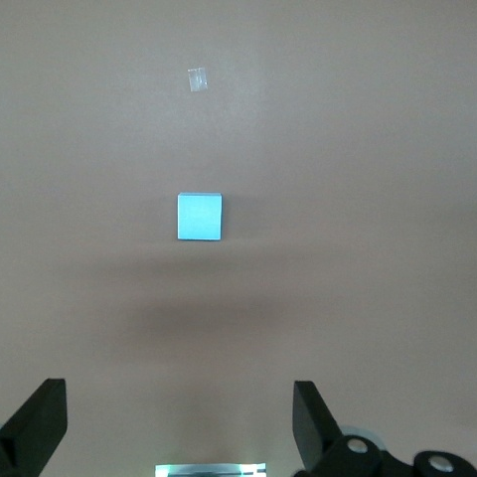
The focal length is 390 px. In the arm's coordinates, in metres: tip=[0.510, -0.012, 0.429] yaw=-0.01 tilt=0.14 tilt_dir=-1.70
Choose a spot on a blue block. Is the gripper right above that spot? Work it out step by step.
Blue block: at (200, 215)
Going straight down, the gripper lands at: (202, 226)
Error right in the image ~ -0.002 m
Error up in the image ~ 0.016 m
Image right, in the arm's axes = (cos(yaw), sin(yaw)) = (cos(-0.01), sin(-0.01)) = (1.000, -0.010)
Image up, in the arm's axes = (-sin(yaw), cos(yaw)) = (0.010, 1.000)
Move = error right * image right + error up * image up = -0.002 * (1.000, -0.010) + 0.016 * (0.010, 1.000) = (-0.002, 0.016) m
New position = tip + move = (0.510, -0.012) + (-0.002, 0.016) = (0.508, 0.004) m
Length of the move = sqrt((-0.002)**2 + 0.016**2) = 0.016 m
Lined up (within 0.02 m)? 0.016 < 0.02, so yes
